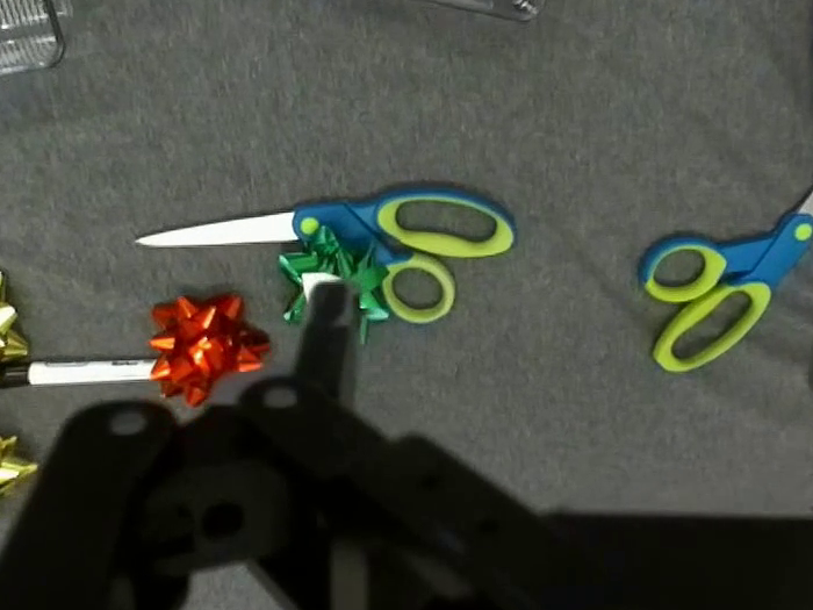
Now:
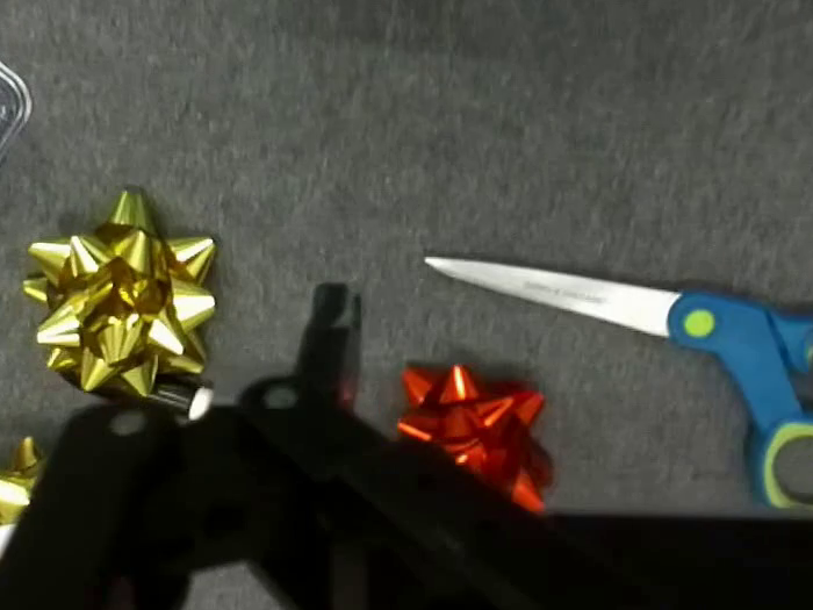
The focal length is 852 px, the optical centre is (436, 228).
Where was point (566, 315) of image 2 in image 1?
[235, 246]
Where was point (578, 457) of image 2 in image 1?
[282, 325]
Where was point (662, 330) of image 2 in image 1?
[293, 236]
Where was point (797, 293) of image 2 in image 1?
[366, 188]
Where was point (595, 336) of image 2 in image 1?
[260, 252]
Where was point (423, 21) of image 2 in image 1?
[74, 101]
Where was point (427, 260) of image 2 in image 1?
[139, 240]
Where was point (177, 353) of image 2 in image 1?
[3, 347]
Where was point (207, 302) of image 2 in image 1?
[9, 310]
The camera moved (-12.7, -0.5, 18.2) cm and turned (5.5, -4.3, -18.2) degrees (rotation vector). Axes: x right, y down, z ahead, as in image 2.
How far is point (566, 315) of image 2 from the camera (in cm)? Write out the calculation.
In image 1: (235, 246)
Lens distortion: small
Without the rotation = (235, 246) rotated by (-5.5, 4.3, 18.2) degrees = (291, 273)
Parallax in x = 291 - 566 = -275 px
Pixels from centre = 291 - 436 = -145 px
Depth = (focal length × move right - pixels from centre × move ahead) / parallax = (852 × (-12.7) - (-145) × 18.2) / (-275) = (-10820.4 - (-2639)) / (-275) = -8181.4 / (-275) = 29.8 cm
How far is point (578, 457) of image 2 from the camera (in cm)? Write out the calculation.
In image 1: (282, 325)
Lens distortion: small
Without the rotation = (282, 325) rotated by (-5.5, 4.3, 18.2) degrees = (309, 363)
Parallax in x = 309 - 578 = -269 px
Pixels from centre = 309 - 436 = -127 px
Depth = (focal length × move right - pixels from centre × move ahead) / parallax = (852 × (-12.7) - (-127) × 18.2) / (-269) = (-10820.4 - (-2311.4)) / (-269) = -8509 / (-269) = 31.6 cm
